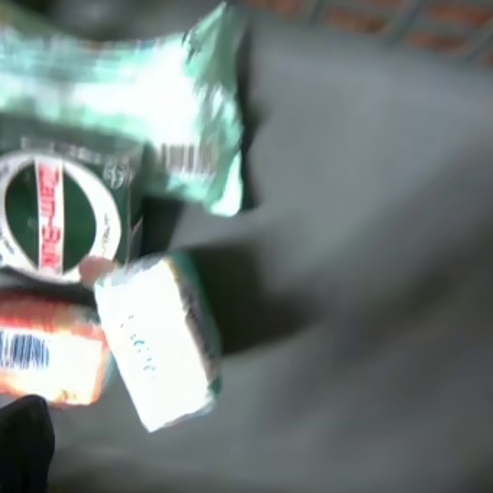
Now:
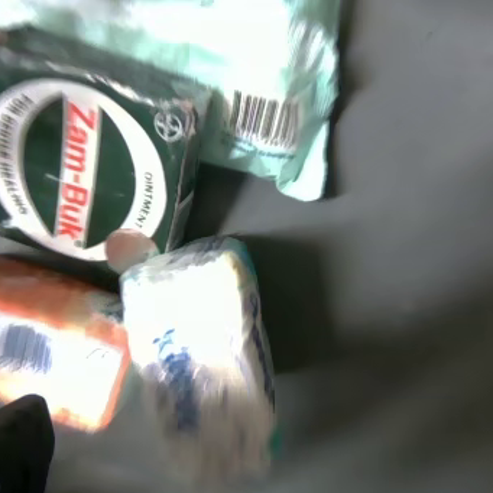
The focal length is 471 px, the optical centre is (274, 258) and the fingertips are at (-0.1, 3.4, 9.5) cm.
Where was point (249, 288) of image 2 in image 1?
[185, 282]
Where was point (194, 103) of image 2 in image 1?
[130, 158]
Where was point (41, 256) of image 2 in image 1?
[29, 285]
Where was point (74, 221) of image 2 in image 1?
[52, 255]
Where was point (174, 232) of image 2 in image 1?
[130, 252]
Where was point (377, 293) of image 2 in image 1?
[298, 278]
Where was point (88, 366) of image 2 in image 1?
[77, 357]
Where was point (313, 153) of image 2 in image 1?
[230, 177]
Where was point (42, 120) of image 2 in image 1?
[18, 183]
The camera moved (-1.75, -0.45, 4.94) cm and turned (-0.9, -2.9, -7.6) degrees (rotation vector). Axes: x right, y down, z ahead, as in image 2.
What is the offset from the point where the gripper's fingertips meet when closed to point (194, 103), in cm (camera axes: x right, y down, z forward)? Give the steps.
Same point in image 1: (130, 158)
Lens distortion: small
With the camera's turn undone = (130, 158) rotated by (0.9, 2.9, 7.6) degrees = (170, 135)
Shift in y = 135 − 103 = 32 px
Pixels from centre = 135 − 258 = -123 px
Depth = (focal length × move down − pixels from centre × move ahead) / shift = (471 × (-0.45) − (-123) × 4.94) / 32 = (-211.95 − (-607.62)) / 32 = 395.67 / 32 = 12.4 cm
Right of the camera = (x − centre x) × depth / focal length = (194 − 274) × 12.4 / 471 = -2.1 cm
Down from the camera = (y − centre y) × depth / focal length = (103 − 258) × 12.4 / 471 = -4.1 cm
From the fingertips = (right, down, depth) − fingertips = (-2.1, -4.1, 12.4) − (-0.1, 3.4, 9.5) = (-2.0, -7.5, 2.9) cm
Would the fingertips close on that exact spot? no
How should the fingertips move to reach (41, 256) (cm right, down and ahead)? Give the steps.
Same point in image 1: (29, 285)
Lens distortion: small, but there's too little parallax to triangulate reliably
Depth by eye ≈ 16.9 cm
Right of the camera = (x − centre x) × depth / focal length = (41 − 274) × 16.9 / 471 = -8.4 cm
Down from the camera = (y − centre y) × depth / focal length = (256 − 258) × 16.9 / 471 = -0.1 cm
From the fingertips = (right, down, depth) − fingertips = (-8.4, -0.1, 16.9) − (-0.1, 3.4, 9.5) = (-8.3, -3.5, 7.4) cm
Would the fingertips close on that exact spot? no
